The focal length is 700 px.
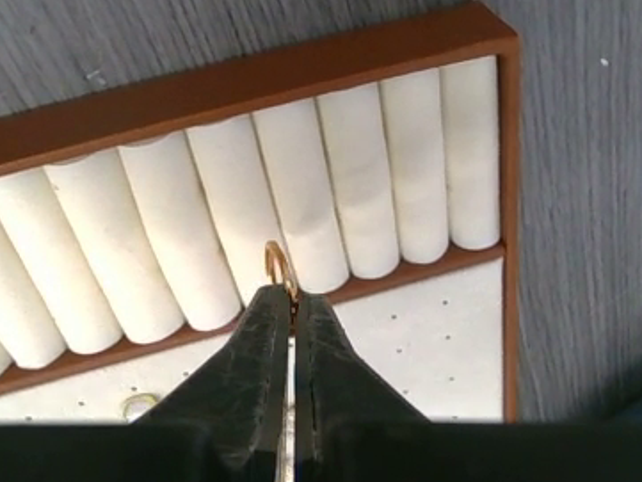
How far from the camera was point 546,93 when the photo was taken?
0.18m

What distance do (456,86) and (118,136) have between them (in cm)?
7.4

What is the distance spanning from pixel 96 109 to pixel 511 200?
0.10 metres

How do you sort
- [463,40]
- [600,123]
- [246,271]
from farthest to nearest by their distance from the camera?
[600,123]
[246,271]
[463,40]

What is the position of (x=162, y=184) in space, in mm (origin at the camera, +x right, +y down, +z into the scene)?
(-35, -13, 152)

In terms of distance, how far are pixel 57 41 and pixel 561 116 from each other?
0.427 feet

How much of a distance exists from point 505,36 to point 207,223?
0.08 m

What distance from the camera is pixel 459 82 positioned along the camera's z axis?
154 millimetres

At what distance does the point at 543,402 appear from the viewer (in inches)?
10.52

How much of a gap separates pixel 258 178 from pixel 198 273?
0.03 meters

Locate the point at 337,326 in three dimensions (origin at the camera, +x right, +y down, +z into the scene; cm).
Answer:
(0.3, 1.5, 12.2)

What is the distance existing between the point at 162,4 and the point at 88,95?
28 mm

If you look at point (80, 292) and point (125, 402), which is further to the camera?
point (125, 402)

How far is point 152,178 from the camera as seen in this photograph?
151 mm

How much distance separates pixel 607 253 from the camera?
22.6 centimetres

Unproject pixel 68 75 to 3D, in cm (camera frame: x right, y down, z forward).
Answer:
(-5.7, -3.8, 15.5)

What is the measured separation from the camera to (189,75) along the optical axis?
158 millimetres

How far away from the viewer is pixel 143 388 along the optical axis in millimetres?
187

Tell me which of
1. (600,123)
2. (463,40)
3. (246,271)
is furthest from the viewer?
(600,123)

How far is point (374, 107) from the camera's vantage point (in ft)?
0.51

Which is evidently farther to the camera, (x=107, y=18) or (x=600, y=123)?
(x=600, y=123)

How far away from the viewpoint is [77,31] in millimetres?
150

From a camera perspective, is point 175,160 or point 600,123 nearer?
point 175,160
